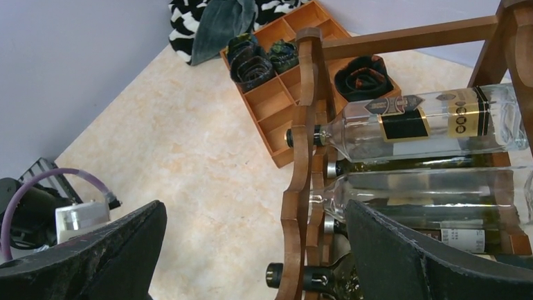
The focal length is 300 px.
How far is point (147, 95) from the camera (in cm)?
82.3
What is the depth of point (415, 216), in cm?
37.5
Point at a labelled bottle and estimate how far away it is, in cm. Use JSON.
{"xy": [462, 121], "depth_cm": 31.8}
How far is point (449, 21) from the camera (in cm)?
53.3
